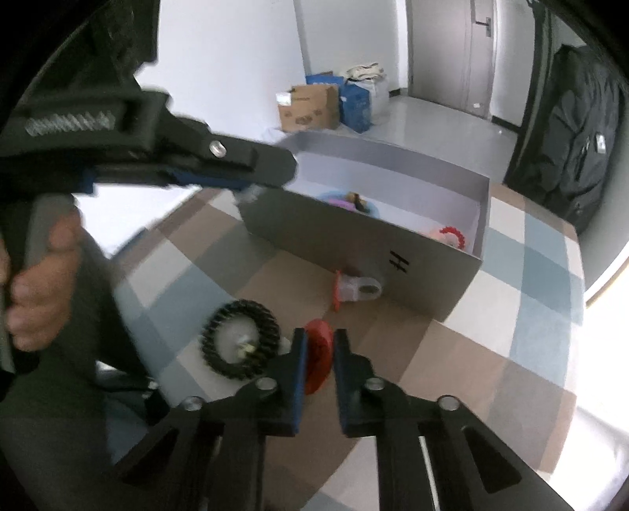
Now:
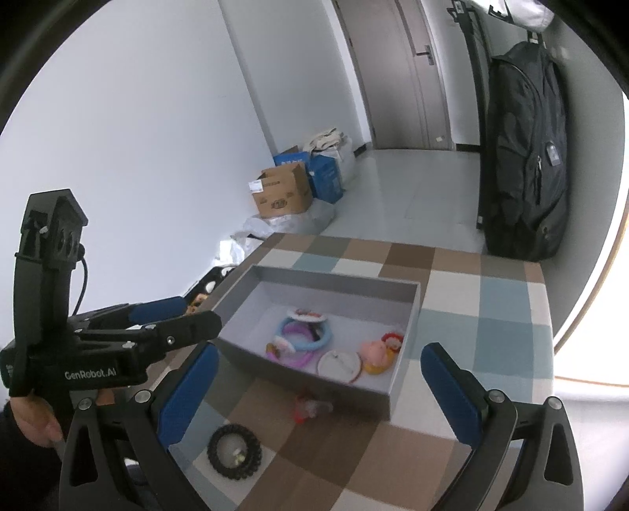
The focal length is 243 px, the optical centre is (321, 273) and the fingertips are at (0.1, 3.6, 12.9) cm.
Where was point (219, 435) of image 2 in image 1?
[222, 314]
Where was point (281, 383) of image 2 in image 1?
[314, 258]
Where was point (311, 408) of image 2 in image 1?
[355, 287]
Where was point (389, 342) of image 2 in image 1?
[449, 237]
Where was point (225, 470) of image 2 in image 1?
[223, 365]
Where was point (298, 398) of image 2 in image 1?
[341, 273]
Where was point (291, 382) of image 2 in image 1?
[330, 255]
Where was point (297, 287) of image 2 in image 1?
[346, 161]
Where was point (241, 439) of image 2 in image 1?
[252, 322]
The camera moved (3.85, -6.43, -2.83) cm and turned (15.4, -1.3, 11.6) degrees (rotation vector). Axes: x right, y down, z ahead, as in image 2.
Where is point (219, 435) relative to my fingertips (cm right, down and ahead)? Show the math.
Match in image 1: (222, 314)
Lens distortion: too large to triangulate
Depth ~ 16.7 cm
Right of the camera ~ -9.1 cm
Down from the camera ~ 14.5 cm
Offset = (right, down, depth) - fingertips = (-9.1, 14.5, 16.7) - (0.1, 3.6, 12.9) = (-9.2, 10.9, 3.8) cm
Between the fingers? no
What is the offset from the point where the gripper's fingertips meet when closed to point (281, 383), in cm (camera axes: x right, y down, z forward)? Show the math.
Match in image 1: (314, 258)
Lens distortion: too large to triangulate
Depth ~ 19.5 cm
Right of the camera ~ -3.4 cm
Down from the camera ~ 9.6 cm
Offset = (right, down, depth) - fingertips = (-3.4, 9.6, 19.5) - (0.1, 3.6, 12.9) = (-3.5, 6.0, 6.6) cm
Between the fingers? no
